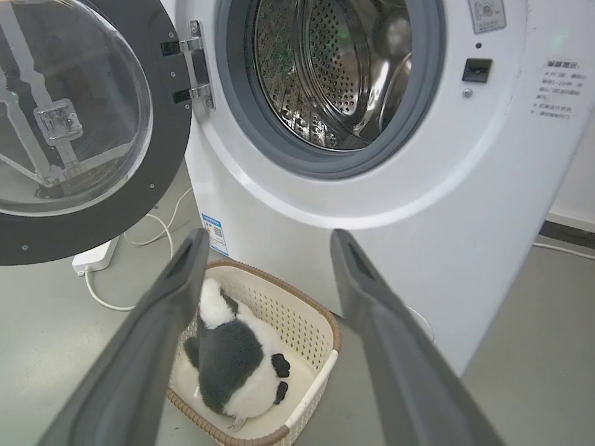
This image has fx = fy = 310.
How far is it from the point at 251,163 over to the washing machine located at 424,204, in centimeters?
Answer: 30.5 centimeters
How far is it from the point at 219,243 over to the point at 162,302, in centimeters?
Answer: 70.4 centimeters
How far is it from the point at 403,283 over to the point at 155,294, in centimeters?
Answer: 45.3 centimeters
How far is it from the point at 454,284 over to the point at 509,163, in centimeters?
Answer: 17.8 centimeters
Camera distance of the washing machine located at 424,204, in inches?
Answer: 15.7 inches
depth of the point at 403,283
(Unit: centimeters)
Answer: 48.0 centimeters
